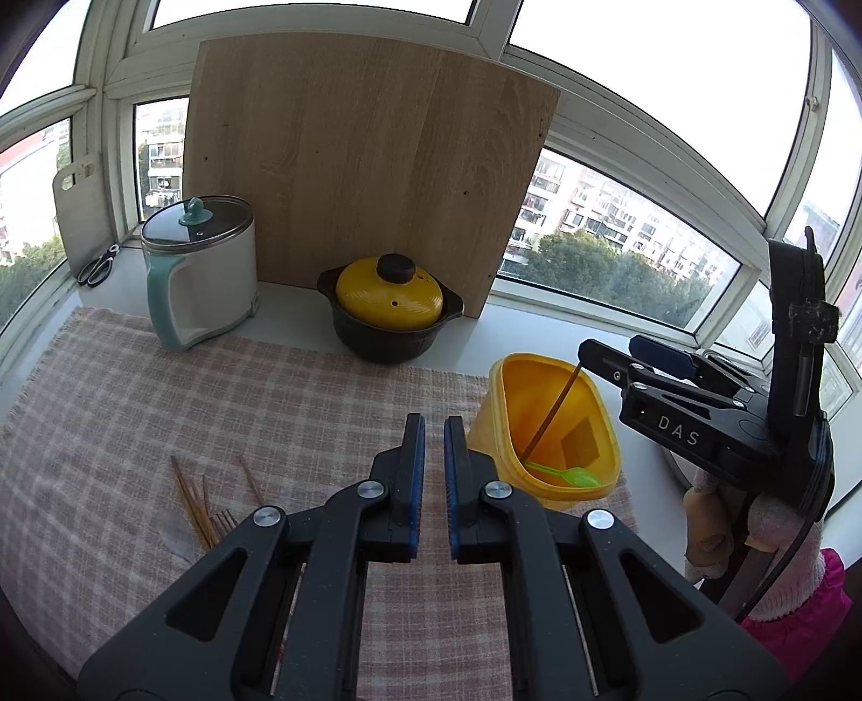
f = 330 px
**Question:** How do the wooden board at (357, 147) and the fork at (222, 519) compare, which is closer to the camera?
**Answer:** fork

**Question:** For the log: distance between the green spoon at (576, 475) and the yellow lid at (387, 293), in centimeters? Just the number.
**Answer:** 29.2

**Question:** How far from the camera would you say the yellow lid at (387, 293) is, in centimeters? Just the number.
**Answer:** 40.2

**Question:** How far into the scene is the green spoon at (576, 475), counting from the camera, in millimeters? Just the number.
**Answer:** 252

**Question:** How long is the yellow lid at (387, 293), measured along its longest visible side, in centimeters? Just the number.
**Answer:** 14.1

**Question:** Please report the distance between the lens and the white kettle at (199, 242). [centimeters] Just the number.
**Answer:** 29.8

